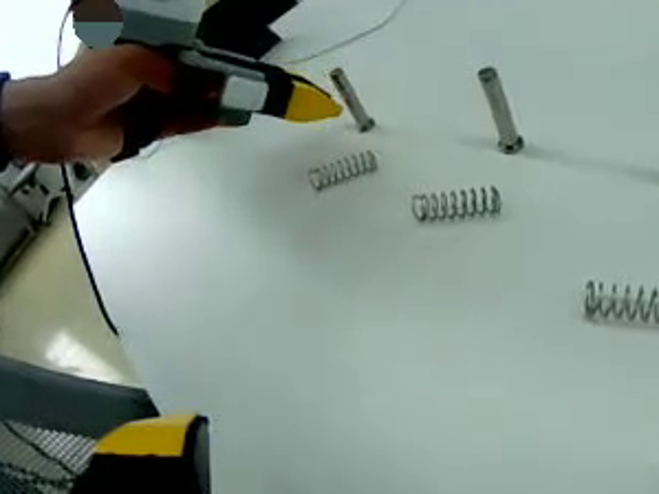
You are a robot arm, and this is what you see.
Q: I need the actual distance from the spot at (247, 217) to the spot at (380, 14), not the on-screen one. (Unit: inches) Return JSON.
A: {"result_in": 14.6}
Q: Range to the spot at (115, 241)? (Unit: inches) Return JSON.
A: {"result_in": 19.8}
Q: What depth does the camera see the spot at (547, 54) at? (Unit: inches) Return JSON.
A: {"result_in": 12.7}
